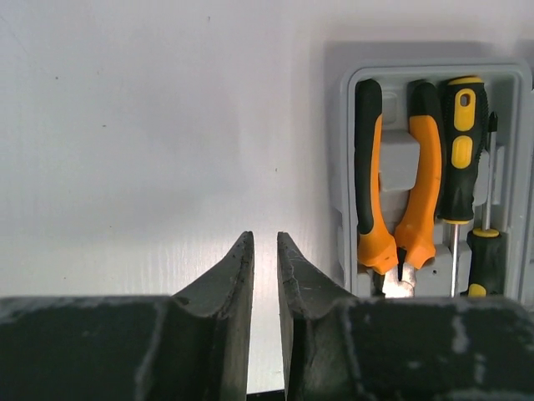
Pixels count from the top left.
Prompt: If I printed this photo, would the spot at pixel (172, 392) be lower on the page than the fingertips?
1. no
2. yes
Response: 2. yes

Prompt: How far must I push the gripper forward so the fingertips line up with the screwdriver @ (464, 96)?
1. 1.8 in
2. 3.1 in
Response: 2. 3.1 in

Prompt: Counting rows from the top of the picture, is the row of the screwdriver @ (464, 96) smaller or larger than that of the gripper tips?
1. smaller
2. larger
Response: 1. smaller

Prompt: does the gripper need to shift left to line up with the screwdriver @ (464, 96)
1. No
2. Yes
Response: 1. No

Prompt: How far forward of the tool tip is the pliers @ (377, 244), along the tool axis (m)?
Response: 0.016 m

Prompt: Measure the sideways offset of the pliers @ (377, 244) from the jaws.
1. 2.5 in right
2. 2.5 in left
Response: 1. 2.5 in right

